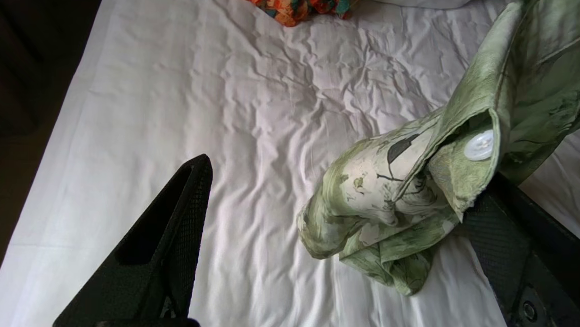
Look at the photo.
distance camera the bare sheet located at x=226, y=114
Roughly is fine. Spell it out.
Six hundred twenty-eight millimetres.
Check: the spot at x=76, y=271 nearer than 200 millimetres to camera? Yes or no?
No.
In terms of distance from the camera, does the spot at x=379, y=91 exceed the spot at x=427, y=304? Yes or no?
Yes.
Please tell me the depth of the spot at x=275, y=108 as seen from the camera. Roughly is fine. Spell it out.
Six hundred fifty-two millimetres.
